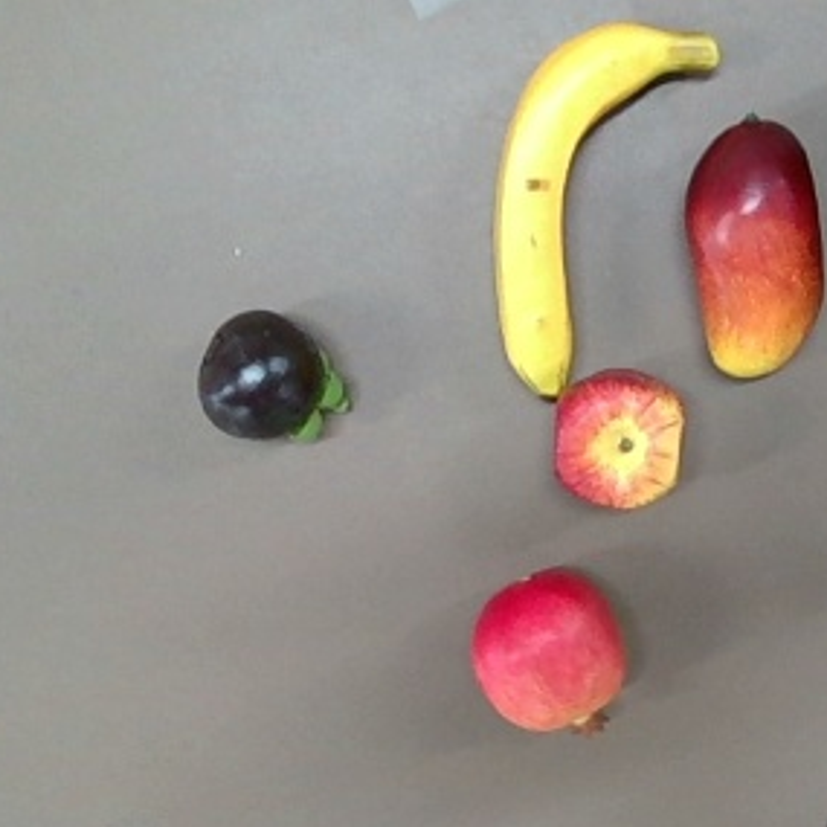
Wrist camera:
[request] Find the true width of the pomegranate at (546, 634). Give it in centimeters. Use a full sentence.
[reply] The true width of the pomegranate at (546, 634) is 7.3 cm.
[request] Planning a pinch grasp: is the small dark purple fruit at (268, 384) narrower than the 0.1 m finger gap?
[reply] yes
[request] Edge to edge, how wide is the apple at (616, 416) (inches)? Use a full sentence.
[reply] Edge to edge, the apple at (616, 416) spans 2.3 in.
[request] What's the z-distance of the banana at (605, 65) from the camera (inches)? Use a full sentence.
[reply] The estimated depth of the banana at (605, 65) from the camera is 20.5 in.
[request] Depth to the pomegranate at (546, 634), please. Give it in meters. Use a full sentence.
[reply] The estimated depth of the pomegranate at (546, 634) from the camera is 0.547 m.
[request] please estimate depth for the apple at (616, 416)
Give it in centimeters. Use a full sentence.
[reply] Relative to the camera, the apple at (616, 416) sits at a depth of 52.6 cm.
